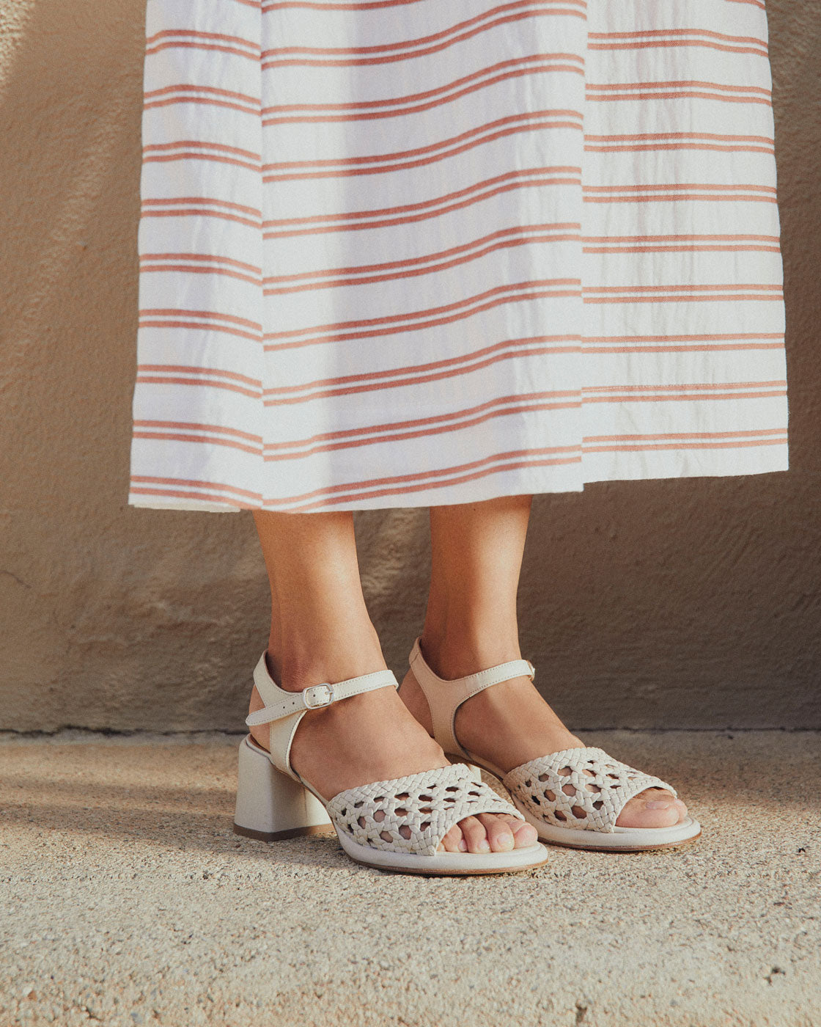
[request] Compute the real length of the cream block heel sandal at 363,808.
[reply] 0.225 meters
[request] Let me know the depth of the cream block heel sandal at 363,808.
[reply] 0.960 meters
